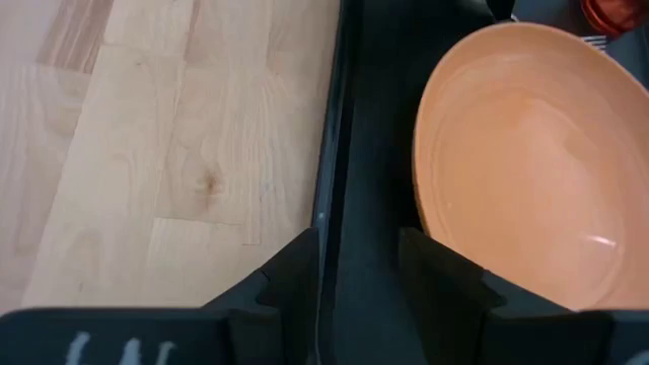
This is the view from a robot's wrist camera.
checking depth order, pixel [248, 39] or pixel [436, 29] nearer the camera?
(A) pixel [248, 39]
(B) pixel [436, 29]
(A)
